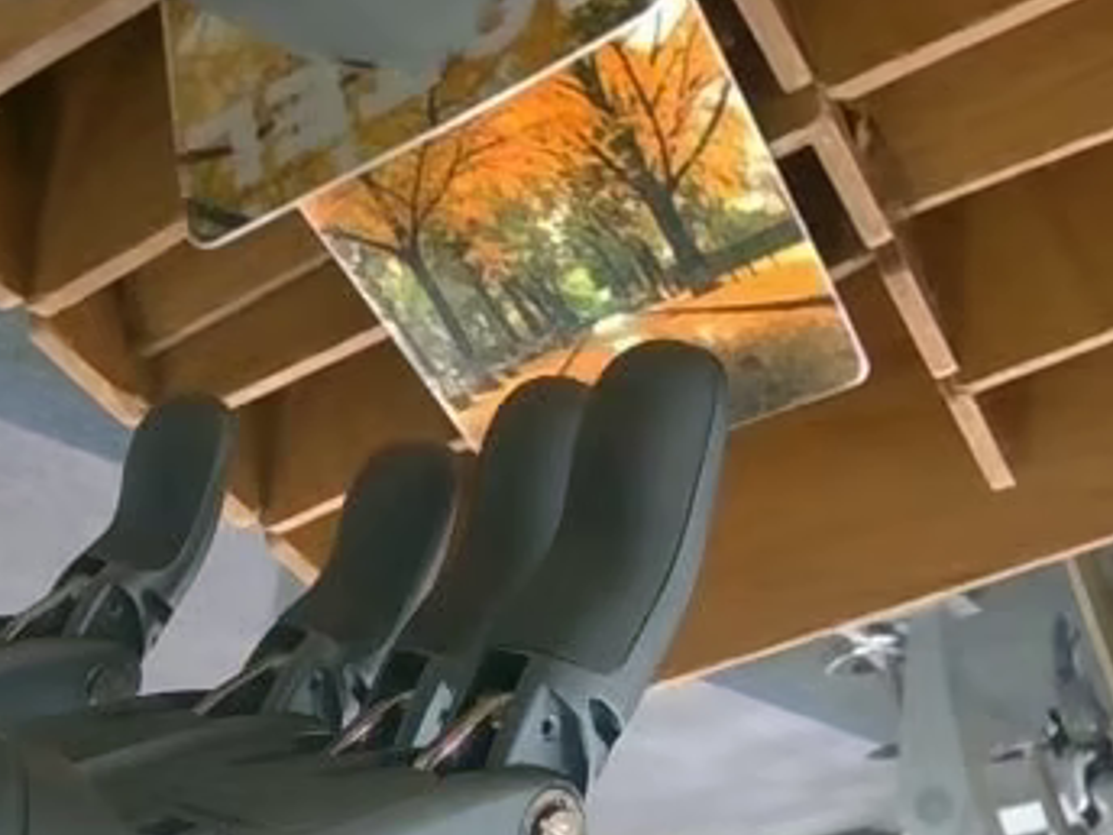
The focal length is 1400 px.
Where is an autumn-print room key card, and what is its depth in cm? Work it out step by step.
Location: (580, 228)
Edges: (431, 383), (778, 176)
Size in the image = √((778 − 431)² + (383 − 176)²) = 404 px
Physical size ≈ 5.1 cm
Distance from the camera = focal length × physical size / size in the image = 1400 × 5.1 / 404 = 17.7 cm
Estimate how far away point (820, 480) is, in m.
0.230
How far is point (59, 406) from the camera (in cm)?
181.3
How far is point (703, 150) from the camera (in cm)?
16.6
